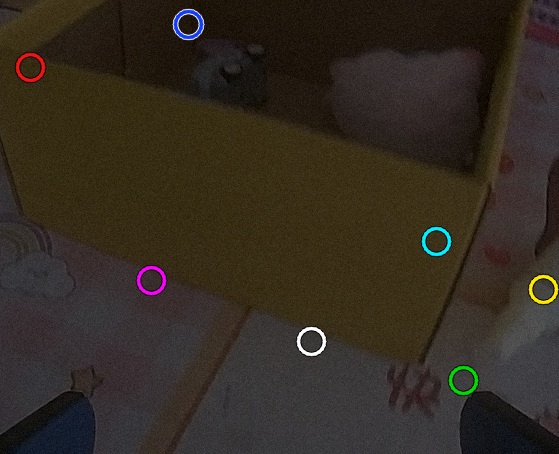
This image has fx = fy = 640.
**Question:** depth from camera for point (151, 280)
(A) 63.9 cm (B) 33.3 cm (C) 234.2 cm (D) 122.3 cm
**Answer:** B

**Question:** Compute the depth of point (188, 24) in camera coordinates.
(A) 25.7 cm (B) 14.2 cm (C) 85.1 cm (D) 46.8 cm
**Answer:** D

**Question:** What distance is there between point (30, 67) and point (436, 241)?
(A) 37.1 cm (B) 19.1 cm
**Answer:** B

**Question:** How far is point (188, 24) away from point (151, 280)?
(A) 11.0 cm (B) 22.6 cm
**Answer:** B

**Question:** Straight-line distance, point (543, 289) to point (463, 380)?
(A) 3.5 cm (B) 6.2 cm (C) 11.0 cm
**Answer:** B

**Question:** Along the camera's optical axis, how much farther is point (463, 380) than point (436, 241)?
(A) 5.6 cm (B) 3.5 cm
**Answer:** A

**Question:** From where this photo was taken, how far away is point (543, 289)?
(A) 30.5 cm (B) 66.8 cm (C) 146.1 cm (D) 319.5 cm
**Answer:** A

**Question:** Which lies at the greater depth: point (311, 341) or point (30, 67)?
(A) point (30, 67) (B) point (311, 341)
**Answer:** B

